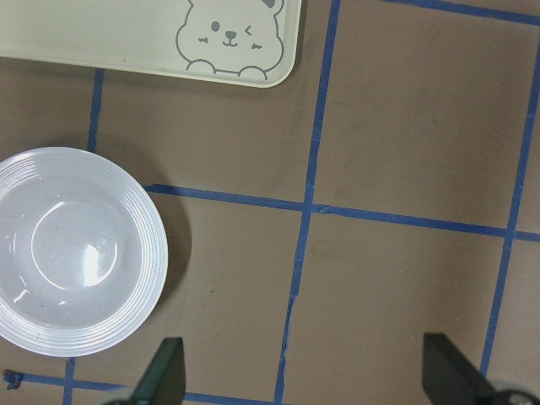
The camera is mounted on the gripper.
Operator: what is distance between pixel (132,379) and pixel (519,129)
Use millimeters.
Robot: 532 millimeters
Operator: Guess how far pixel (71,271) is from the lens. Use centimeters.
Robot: Looks like 43.4 centimeters.
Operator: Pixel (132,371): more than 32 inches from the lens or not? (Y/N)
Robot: N
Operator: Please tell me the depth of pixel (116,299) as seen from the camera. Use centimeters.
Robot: It's about 42.7 centimeters away.
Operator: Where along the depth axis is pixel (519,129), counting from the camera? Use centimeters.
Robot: Its depth is about 44.2 centimeters.
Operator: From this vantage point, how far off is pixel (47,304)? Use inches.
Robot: Close to 16.9 inches.
